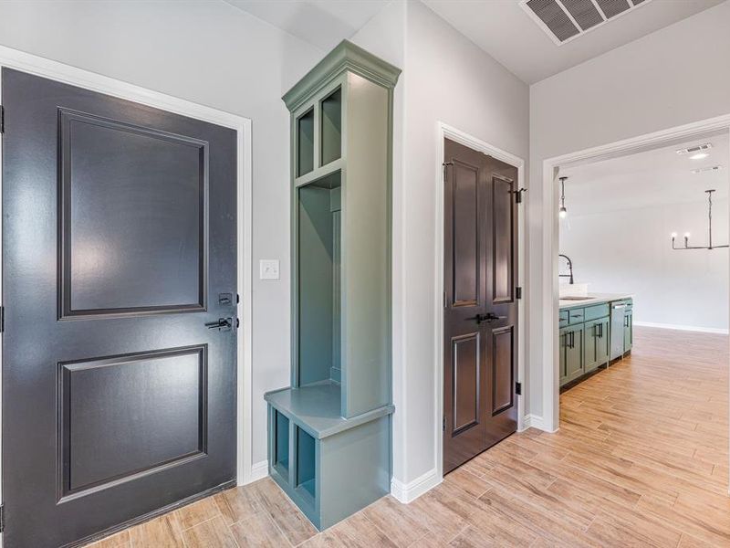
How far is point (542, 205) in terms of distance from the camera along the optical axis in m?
2.82

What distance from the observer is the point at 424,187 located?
2062 millimetres

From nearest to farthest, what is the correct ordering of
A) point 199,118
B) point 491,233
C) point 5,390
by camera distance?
point 5,390, point 199,118, point 491,233

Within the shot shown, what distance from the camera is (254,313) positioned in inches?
83.8

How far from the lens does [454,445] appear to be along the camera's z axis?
7.44ft

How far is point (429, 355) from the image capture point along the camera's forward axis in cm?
209

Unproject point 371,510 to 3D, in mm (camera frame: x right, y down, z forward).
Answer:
(39, 1259, 1883)

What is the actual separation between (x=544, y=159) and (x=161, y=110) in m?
2.68

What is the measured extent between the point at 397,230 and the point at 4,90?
1815mm

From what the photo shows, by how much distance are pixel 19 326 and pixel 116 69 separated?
49.0 inches

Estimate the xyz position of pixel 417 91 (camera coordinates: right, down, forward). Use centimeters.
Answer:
(30, -104, 202)

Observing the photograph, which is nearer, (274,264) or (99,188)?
(99,188)

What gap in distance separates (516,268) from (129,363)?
260cm

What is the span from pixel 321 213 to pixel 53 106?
4.45ft

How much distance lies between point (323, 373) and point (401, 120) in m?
1.65

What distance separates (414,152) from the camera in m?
2.01

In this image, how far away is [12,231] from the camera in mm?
1490

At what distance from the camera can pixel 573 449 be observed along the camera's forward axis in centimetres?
249

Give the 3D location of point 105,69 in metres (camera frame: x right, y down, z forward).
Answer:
(-1.22, -0.96, 1.69)

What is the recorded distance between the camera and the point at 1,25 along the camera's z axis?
1475 millimetres

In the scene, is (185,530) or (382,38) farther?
(382,38)

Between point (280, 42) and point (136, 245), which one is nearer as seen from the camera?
point (136, 245)

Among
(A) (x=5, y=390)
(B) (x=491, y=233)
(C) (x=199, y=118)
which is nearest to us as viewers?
(A) (x=5, y=390)
